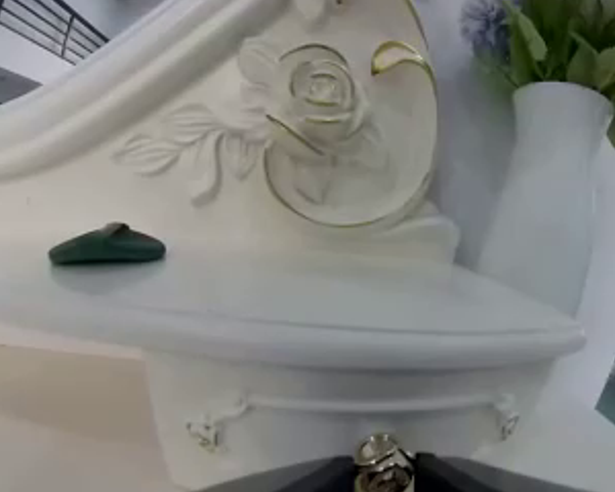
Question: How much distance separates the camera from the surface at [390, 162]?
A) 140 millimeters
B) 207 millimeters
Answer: B

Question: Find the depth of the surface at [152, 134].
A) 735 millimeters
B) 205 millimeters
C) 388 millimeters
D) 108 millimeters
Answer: B

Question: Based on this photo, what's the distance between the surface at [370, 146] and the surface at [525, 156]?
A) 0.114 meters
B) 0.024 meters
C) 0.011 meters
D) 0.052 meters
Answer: A

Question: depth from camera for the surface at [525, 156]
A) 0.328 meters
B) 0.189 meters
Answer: B

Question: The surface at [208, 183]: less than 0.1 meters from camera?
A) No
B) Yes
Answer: A

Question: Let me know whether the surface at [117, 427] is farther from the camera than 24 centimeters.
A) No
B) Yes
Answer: A

